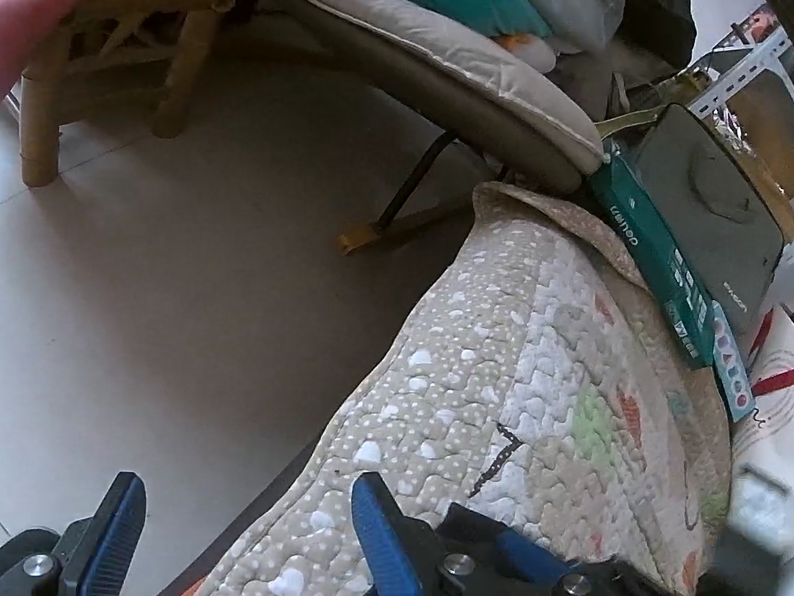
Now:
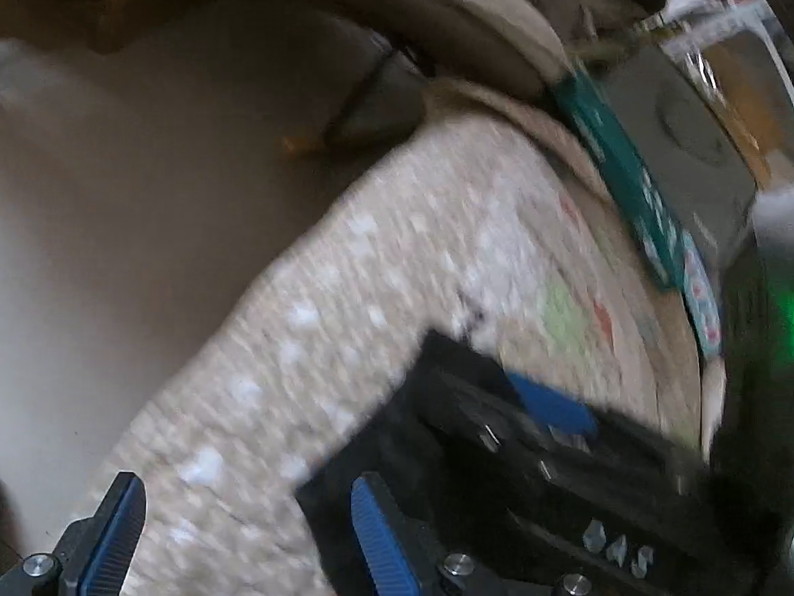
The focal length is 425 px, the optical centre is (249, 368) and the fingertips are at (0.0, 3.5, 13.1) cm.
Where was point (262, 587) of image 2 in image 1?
out of view
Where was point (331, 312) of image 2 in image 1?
[389, 446]
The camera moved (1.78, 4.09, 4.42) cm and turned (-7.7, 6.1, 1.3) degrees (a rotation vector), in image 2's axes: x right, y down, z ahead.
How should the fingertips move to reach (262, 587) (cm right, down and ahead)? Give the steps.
Match in image 1: out of view, so can't triangulate
Depth by eye ≈ 14.1 cm
Right of the camera ≈ 0.5 cm
Down from the camera ≈ 8.0 cm
From the fingertips = (right, down, depth) - fingertips = (0.5, 8.0, 14.1) - (0.0, 3.5, 13.1) = (0.5, 4.5, 1.0) cm
Would closing now pinch that exact spot? no
